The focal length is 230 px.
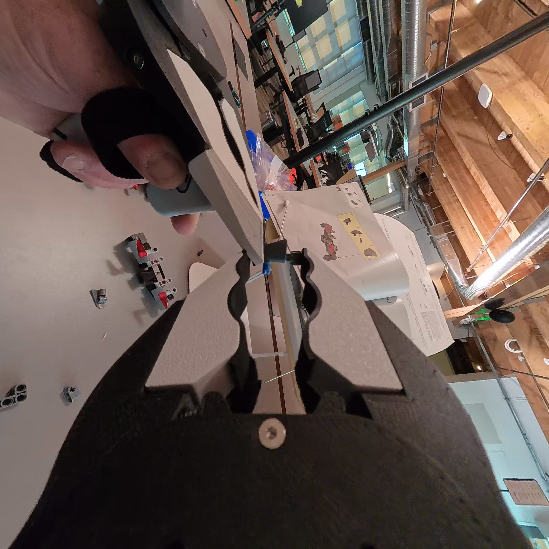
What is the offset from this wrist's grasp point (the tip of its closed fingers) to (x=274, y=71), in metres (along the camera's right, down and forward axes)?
(0.002, -3.127, 3.419)

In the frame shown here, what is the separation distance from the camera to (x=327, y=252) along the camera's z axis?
14.23 inches

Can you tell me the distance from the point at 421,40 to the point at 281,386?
19.643 feet

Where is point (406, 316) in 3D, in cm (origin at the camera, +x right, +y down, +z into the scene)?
(21.8, 6.9, 38.1)

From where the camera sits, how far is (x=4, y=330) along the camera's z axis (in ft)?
0.667

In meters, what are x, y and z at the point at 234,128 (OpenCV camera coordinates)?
(-0.025, -0.090, 0.142)

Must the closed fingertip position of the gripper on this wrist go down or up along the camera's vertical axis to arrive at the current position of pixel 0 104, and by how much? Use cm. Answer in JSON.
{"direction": "up", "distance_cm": 7.1}

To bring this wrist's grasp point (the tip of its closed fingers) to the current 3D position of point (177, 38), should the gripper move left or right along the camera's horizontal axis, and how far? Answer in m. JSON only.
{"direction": "left", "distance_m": 0.045}

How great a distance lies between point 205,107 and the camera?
11.1 centimetres

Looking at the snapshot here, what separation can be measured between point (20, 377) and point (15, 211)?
16.3cm

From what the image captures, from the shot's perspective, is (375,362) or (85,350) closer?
(375,362)

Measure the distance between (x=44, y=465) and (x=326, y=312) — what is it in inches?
11.45

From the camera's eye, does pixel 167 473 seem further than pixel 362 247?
No

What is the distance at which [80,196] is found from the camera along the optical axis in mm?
293

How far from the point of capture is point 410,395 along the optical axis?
61 millimetres

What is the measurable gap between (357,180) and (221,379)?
1041 millimetres

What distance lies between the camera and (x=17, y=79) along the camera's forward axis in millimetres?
103

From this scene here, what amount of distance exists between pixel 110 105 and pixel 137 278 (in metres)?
0.271

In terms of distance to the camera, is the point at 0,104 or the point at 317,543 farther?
the point at 0,104

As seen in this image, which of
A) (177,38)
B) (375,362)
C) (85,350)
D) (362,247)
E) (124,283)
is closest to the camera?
(375,362)

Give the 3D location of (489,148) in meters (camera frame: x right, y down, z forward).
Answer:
(3.784, -2.221, 4.062)

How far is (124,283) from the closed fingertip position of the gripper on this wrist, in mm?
257

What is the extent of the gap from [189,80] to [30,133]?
0.300 meters

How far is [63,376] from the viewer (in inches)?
9.02

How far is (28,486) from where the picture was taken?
19.0 centimetres

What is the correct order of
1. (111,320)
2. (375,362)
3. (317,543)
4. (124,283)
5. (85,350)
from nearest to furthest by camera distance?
(317,543) < (375,362) < (85,350) < (111,320) < (124,283)

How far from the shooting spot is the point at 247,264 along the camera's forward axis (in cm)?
12.3
